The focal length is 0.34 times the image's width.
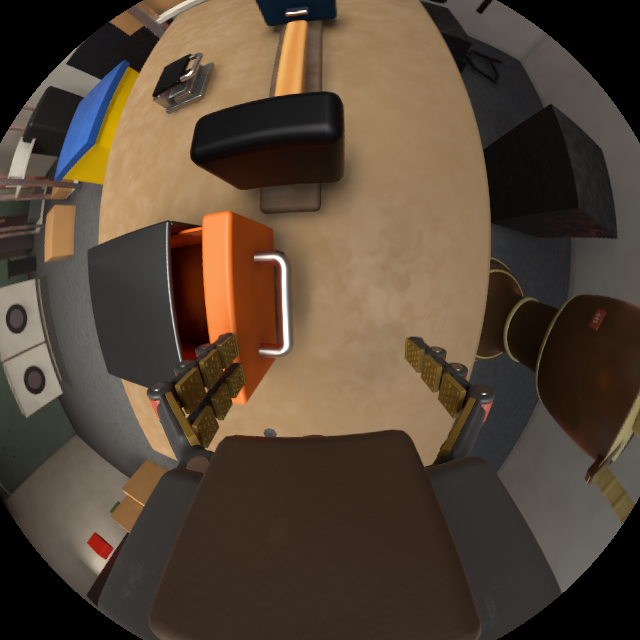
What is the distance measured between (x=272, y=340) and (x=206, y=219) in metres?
0.173

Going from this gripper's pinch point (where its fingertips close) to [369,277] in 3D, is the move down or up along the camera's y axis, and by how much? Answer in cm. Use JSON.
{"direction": "up", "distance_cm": 8.2}

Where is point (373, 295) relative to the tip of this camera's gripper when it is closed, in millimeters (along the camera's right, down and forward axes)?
(69, -59, 118)

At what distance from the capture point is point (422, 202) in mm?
244

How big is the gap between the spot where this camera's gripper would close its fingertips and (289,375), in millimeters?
180

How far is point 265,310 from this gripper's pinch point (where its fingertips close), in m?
0.114

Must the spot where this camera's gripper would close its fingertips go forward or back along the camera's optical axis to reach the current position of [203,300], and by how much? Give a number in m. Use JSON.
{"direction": "forward", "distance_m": 0.126}

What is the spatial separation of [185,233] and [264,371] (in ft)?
0.577

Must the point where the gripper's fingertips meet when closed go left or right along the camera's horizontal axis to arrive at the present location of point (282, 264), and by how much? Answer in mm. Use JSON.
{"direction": "left", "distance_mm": 38}

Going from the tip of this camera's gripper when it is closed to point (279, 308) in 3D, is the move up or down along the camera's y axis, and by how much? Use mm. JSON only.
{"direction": "up", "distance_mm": 38}

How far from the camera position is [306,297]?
0.968 feet

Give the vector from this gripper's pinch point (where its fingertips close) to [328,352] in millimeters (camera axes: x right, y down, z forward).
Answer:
(10, 20, 146)

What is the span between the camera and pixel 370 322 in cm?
29.5

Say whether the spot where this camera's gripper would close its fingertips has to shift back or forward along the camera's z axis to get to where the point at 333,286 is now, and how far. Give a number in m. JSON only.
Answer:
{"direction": "forward", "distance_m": 0.120}

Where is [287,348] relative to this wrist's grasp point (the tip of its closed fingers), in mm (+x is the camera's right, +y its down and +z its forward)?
(-37, 4, 64)

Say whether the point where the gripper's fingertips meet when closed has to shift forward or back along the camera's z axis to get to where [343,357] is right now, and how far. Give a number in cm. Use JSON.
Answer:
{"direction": "forward", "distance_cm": 14.5}

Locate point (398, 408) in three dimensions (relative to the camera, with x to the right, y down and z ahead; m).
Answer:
(0.129, 0.146, 0.327)

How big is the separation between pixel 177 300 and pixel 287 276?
21.3cm

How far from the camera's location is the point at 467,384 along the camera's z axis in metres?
0.094

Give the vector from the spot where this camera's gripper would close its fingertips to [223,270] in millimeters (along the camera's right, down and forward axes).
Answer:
(-80, -66, -4)
